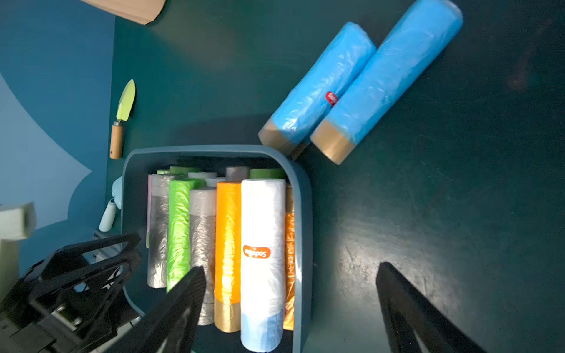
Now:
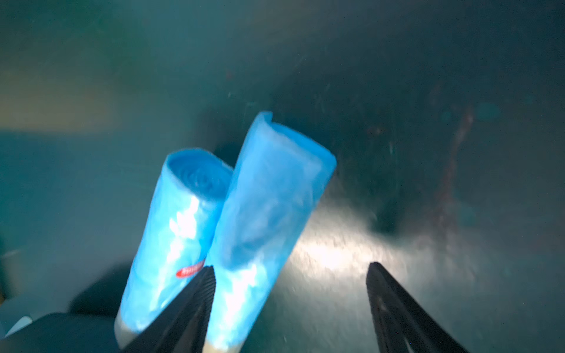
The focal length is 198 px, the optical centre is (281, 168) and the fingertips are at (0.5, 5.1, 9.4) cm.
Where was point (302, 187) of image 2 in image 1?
[442, 27]
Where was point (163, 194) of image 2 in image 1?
[344, 38]
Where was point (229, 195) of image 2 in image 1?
[388, 38]
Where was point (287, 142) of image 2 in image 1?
[439, 4]
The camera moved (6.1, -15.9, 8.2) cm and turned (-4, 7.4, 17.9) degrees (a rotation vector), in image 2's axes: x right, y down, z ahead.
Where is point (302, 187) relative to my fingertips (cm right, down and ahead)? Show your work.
Same point in image 1: (442, 27)
Lens distortion: small, but non-square pixels can throw off triangulation
Depth ~ 8.3 cm
Right of the camera = (x - centre x) * depth / focal length = (302 - 281) * 8.3 / 198 = 0.9 cm
Down from the camera = (y - centre y) * depth / focal length = (187 - 168) * 8.3 / 198 = 0.8 cm
Offset = (right, down, depth) - fingertips = (0.9, 0.8, 8.3) - (0.5, 5.1, 9.4) = (0.4, -4.3, -1.1) cm
Between the fingers? no
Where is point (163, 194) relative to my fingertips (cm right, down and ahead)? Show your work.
Same point in image 1: (344, 38)
Lens distortion: small, but non-square pixels can throw off triangulation
Depth ~ 11.2 cm
Right of the camera = (x - centre x) * depth / focal length = (163 - 281) * 11.2 / 198 = -6.7 cm
Down from the camera = (y - centre y) * depth / focal length = (194 - 168) * 11.2 / 198 = 1.5 cm
Offset = (right, down, depth) - fingertips = (-6.7, 1.5, 11.2) - (0.5, 5.1, 9.4) = (-7.2, -3.6, 1.8) cm
Between the fingers? no
